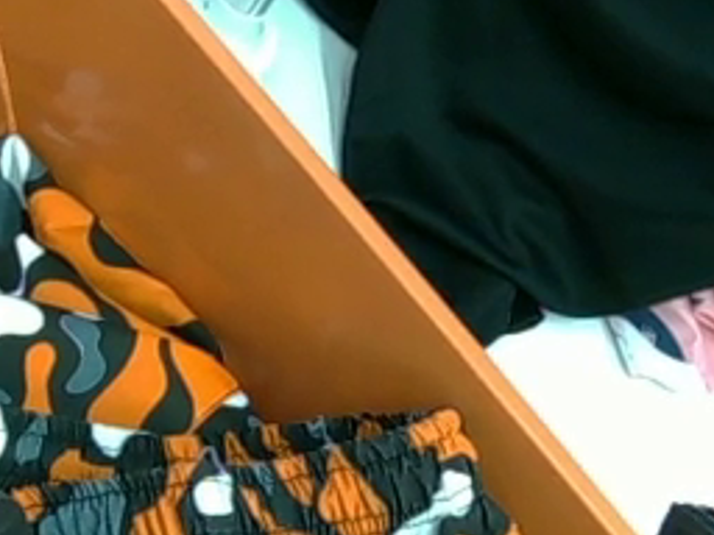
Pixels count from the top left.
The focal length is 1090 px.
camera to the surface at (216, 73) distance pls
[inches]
approximately 11.9 in
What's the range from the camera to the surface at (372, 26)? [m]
approximately 0.537 m
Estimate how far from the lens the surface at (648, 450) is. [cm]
approximately 53.4 cm
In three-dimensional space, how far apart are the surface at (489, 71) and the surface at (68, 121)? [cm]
approximately 22.7 cm
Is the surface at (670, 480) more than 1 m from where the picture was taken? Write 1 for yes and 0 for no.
0
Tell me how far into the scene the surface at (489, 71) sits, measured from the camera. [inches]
approximately 20.2 in
